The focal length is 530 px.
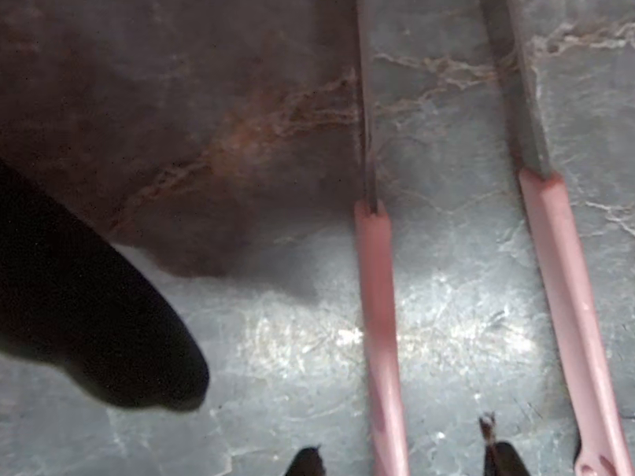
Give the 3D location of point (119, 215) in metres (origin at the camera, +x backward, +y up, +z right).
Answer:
(-0.114, 0.005, -0.038)

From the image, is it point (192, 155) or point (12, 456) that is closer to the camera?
point (192, 155)

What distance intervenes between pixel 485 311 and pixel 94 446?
9.4 cm

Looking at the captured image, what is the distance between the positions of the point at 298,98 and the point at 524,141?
4.8cm

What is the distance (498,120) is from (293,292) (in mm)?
57

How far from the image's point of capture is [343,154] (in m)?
0.11

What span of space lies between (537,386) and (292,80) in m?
0.09

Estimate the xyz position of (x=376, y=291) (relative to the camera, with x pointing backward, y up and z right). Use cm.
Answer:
(-11.3, -1.0, 1.3)

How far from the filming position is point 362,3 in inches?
3.80

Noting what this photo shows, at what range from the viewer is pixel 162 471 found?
141 mm

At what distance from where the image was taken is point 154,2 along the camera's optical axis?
98 mm

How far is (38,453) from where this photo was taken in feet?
0.45

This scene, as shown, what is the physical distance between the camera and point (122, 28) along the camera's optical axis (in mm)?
100

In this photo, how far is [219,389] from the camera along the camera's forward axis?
0.13 meters

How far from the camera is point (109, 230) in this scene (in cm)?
11.5

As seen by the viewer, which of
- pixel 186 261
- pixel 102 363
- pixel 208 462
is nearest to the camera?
pixel 102 363

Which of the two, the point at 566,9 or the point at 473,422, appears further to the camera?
the point at 473,422

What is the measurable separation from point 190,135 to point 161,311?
0.03 meters

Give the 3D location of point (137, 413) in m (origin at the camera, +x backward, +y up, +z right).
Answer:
(-0.134, -0.036, -0.039)

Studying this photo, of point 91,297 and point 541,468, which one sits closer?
point 91,297

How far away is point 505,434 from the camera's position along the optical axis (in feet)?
0.46

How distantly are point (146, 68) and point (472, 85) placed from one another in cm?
6.3

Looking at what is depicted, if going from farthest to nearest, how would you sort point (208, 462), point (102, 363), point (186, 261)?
1. point (208, 462)
2. point (186, 261)
3. point (102, 363)
